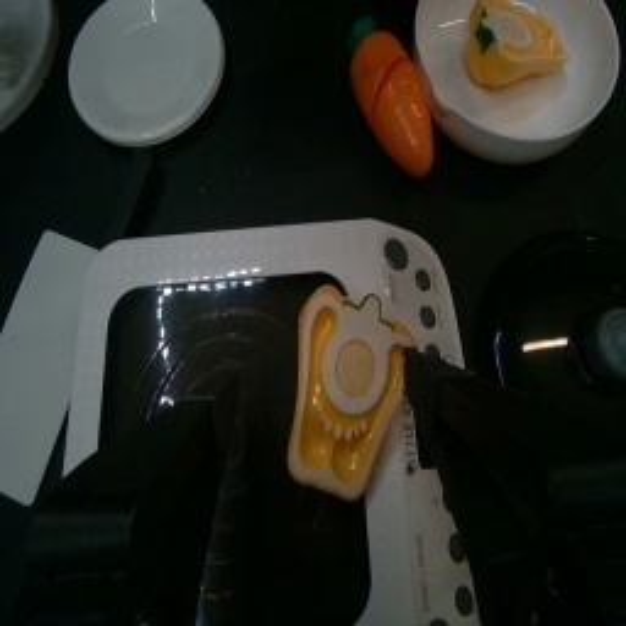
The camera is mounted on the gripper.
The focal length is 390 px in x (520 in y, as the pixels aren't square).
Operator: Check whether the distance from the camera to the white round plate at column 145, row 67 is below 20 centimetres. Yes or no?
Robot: No
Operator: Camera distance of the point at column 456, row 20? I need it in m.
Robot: Somewhere near 0.274 metres.
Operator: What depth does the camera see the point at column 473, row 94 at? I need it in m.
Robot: Looks like 0.263 metres.
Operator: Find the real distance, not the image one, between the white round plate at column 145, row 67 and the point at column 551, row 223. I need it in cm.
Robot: 28.2 centimetres or so.
